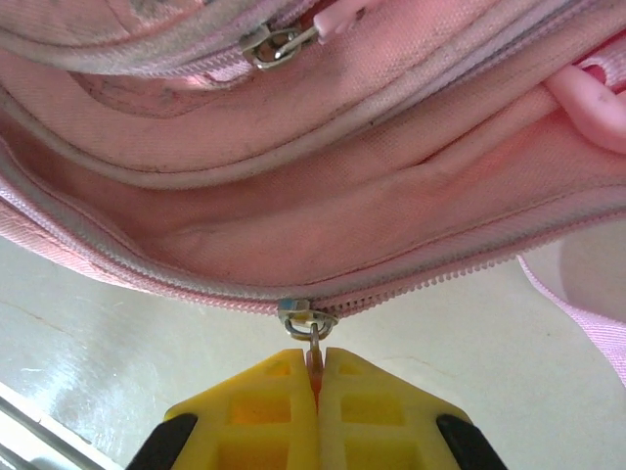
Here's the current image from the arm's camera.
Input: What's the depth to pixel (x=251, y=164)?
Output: 11.9 centimeters.
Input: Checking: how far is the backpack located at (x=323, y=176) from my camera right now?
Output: 12.6 centimeters.
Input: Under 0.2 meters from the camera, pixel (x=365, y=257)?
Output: Yep.
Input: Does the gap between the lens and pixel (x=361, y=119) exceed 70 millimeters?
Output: Yep.
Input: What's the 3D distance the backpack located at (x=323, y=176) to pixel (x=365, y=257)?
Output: 2.9 centimeters.
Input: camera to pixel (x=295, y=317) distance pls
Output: 11.0 centimeters.
